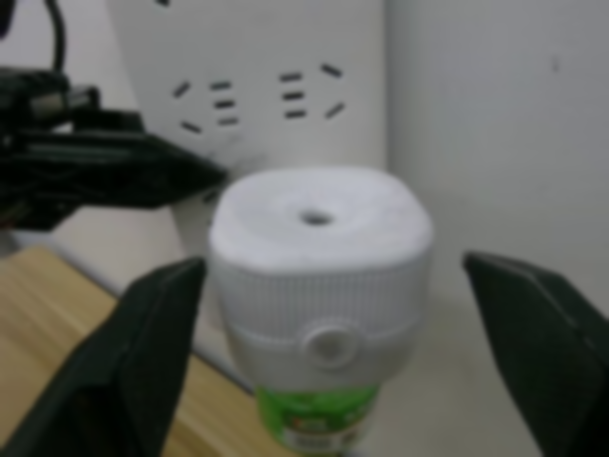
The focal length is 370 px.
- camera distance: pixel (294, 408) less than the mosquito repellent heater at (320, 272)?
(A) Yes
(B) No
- (B)
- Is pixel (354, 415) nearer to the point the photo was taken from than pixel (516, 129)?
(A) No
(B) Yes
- (B)
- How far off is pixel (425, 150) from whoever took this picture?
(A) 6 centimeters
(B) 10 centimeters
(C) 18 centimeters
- (C)
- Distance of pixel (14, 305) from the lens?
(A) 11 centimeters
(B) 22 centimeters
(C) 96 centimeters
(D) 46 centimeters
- (D)
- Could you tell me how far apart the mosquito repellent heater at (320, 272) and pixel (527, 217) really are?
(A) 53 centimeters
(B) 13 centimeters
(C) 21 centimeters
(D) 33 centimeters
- (B)
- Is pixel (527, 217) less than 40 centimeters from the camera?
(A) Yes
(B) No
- (A)
